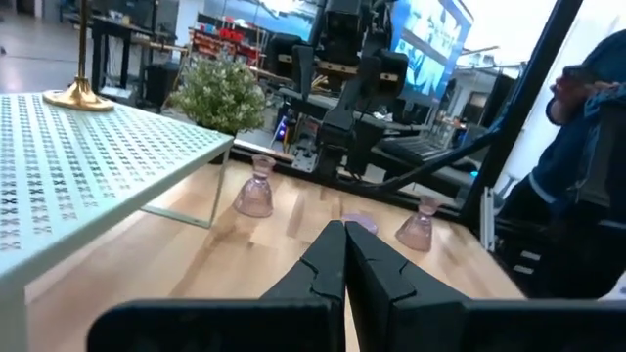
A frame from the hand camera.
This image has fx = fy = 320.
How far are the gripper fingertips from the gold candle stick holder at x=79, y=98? 38.2 centimeters
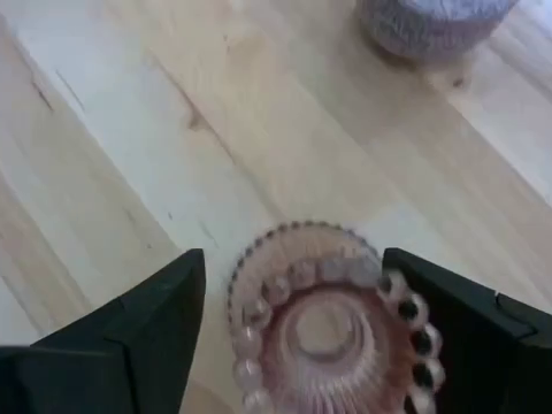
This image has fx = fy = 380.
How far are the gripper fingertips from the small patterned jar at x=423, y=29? 10.2 centimeters
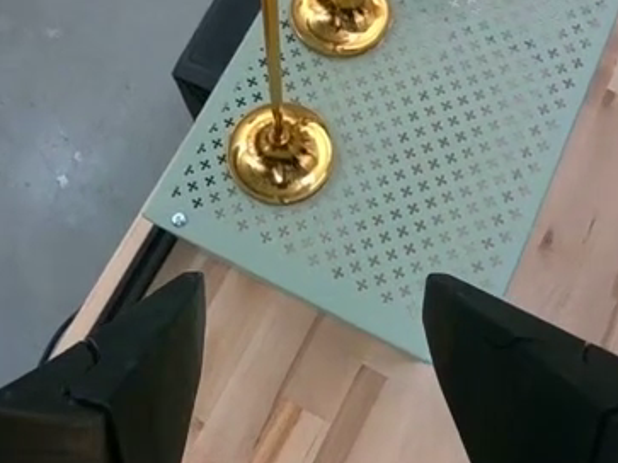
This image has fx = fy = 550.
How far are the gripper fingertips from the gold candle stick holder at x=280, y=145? 23.2 centimeters
